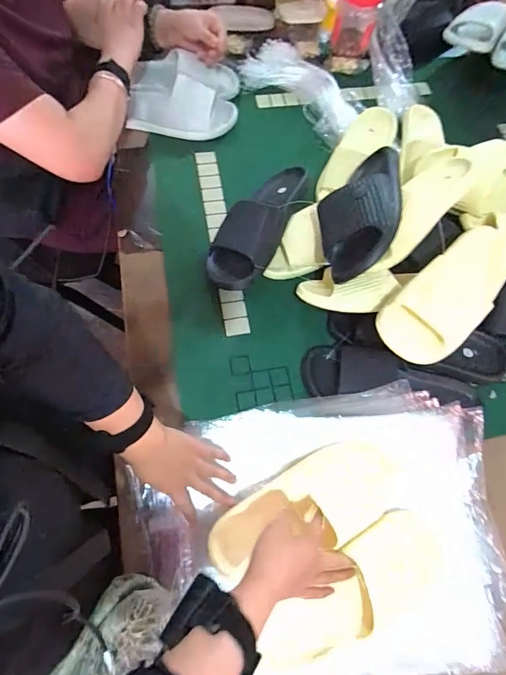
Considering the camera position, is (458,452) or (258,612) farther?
(458,452)

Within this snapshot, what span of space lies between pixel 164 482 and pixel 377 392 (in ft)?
0.987

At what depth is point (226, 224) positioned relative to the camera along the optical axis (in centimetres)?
64.0

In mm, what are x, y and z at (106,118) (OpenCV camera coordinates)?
(-235, -351, 617)

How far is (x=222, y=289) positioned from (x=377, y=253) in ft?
0.822

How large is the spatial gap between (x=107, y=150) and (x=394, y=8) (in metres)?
0.744

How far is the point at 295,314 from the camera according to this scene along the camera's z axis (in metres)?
0.628

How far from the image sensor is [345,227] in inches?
20.90

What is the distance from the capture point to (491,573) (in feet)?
1.654

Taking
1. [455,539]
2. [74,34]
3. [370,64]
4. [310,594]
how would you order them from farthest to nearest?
[370,64] → [74,34] → [455,539] → [310,594]

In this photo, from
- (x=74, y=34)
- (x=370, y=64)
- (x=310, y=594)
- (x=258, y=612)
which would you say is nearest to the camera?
(x=258, y=612)

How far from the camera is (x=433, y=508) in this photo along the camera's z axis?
0.519m

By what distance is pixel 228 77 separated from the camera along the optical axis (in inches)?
30.97

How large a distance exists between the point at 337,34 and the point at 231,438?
2.862ft

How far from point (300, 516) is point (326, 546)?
5.1 centimetres

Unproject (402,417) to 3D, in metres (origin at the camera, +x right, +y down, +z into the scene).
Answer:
(0.206, 0.111, 0.531)

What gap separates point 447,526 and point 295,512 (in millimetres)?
207

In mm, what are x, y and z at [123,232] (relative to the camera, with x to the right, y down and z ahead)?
(-225, -183, 670)

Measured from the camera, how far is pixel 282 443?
55.6 cm

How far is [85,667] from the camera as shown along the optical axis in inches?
17.19

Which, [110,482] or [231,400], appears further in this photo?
[231,400]

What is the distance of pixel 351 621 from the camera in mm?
475
